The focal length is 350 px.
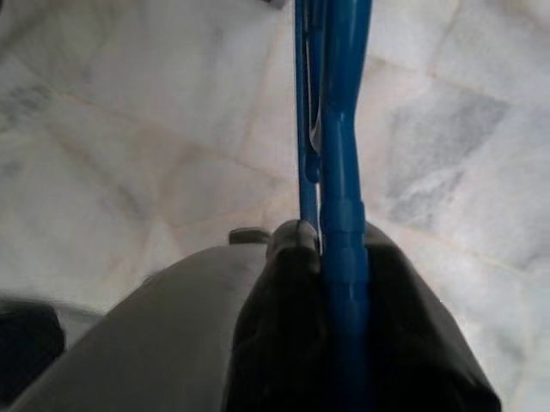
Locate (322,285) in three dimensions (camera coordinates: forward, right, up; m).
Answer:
(0.065, 0.009, -0.016)

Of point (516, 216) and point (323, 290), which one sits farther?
point (516, 216)

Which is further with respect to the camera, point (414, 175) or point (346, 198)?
point (414, 175)

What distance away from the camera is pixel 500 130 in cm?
54.8

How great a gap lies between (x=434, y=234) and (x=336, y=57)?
0.55 m

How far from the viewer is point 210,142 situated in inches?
23.45

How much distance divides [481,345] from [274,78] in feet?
1.82

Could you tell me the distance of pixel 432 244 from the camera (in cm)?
56.1

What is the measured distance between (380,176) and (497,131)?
196 millimetres

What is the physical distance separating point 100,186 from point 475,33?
685mm

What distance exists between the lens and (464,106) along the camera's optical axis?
55.2 cm

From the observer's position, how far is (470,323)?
562 millimetres

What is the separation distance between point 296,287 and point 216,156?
0.55m

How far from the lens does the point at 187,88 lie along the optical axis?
23.60 inches

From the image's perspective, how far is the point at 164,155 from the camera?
608mm

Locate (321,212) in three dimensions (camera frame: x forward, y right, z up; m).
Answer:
(0.069, 0.009, -0.002)

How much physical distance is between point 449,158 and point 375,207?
14.1 cm

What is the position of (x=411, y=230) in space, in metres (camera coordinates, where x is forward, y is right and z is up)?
(0.563, 0.221, -0.045)

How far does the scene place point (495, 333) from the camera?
0.56 m

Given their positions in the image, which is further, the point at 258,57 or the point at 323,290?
the point at 258,57

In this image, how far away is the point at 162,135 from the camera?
1.996ft
